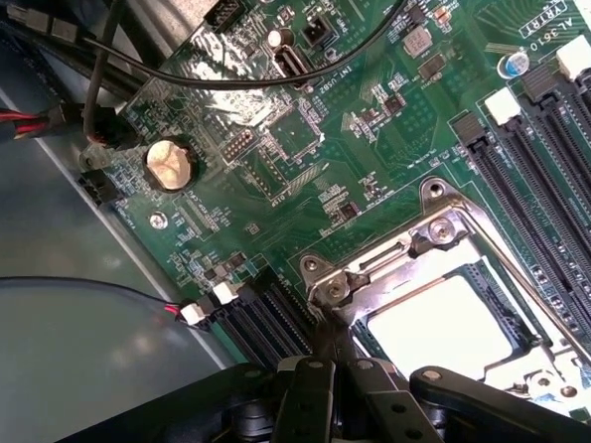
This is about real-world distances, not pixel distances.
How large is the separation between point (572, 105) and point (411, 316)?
8.7cm

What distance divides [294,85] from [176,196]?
7.3 centimetres

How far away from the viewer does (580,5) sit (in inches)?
4.38

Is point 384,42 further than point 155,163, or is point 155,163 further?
point 155,163

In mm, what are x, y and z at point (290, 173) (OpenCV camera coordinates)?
(-2, -19, 151)

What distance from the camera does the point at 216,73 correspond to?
0.483 feet

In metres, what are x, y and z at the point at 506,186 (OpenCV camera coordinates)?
(0.070, -0.012, 0.128)

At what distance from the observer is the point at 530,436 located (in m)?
0.077

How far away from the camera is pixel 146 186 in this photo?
0.172 metres

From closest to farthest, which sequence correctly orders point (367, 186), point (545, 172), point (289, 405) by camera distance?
point (289, 405)
point (545, 172)
point (367, 186)

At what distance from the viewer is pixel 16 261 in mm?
136

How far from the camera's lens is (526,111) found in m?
0.118

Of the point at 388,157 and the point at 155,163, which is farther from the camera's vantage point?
the point at 155,163

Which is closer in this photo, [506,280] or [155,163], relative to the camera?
[506,280]

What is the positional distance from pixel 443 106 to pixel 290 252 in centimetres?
7.9

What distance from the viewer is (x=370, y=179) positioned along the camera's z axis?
0.471 feet

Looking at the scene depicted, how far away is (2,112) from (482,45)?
156 millimetres

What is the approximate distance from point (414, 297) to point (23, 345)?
13.3 cm

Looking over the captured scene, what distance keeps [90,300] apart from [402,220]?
0.123 m

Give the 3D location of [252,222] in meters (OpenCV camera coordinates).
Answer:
(-0.018, 0.001, 0.163)

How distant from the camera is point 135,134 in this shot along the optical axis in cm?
16.3

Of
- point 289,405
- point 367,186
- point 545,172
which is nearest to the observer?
point 289,405

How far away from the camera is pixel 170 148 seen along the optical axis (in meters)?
0.157
